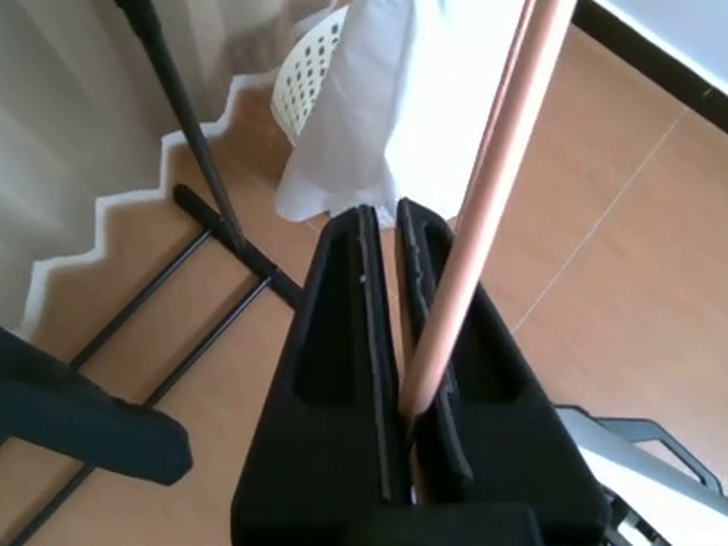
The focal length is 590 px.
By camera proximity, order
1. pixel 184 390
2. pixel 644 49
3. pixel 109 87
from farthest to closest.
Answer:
pixel 644 49
pixel 184 390
pixel 109 87

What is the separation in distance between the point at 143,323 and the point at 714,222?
1.238 m

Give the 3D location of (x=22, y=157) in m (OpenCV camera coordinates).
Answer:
(-0.532, -0.180, 0.878)

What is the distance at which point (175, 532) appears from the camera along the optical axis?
1.065 meters

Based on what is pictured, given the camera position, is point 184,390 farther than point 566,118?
No

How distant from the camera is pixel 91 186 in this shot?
1.118 m

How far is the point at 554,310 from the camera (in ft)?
4.053

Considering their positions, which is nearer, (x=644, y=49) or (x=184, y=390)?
(x=184, y=390)

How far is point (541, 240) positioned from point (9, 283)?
3.487 feet

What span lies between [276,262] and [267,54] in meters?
0.460

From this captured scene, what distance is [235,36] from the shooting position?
3.699ft

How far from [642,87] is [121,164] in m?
1.189

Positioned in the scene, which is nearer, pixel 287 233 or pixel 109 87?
pixel 109 87

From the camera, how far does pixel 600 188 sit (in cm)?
132.0

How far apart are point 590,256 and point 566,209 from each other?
0.114 m

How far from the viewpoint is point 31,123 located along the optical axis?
33.81 inches

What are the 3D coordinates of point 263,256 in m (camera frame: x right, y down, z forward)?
(-0.204, -0.035, 1.177)

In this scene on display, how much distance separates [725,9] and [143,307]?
1310mm

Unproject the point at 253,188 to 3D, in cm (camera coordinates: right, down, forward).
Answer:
(-24.0, -18.3, 124.4)

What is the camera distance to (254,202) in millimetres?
1235

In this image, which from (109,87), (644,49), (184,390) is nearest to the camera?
(109,87)

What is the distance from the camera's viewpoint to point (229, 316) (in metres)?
1.157

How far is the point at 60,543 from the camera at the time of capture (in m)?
1.047
